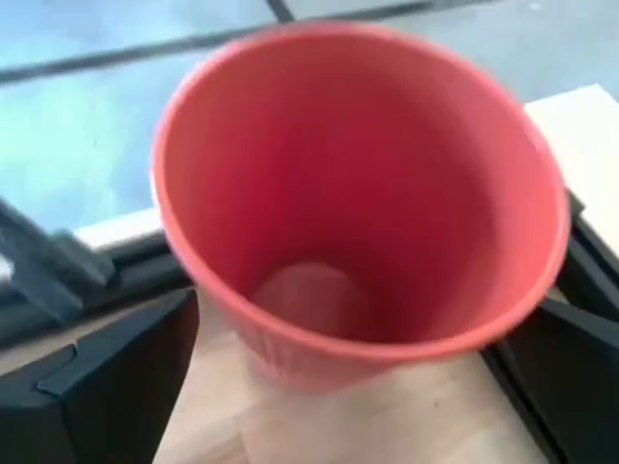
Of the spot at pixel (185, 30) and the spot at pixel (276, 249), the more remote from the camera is the spot at pixel (185, 30).
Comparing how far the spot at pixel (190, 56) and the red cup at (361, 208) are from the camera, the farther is the spot at pixel (190, 56).
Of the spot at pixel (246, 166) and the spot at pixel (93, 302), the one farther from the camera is the spot at pixel (93, 302).
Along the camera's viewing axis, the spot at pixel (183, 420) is 15cm out.
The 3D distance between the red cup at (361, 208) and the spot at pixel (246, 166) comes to 5cm.
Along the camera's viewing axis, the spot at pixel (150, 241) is 16cm out.
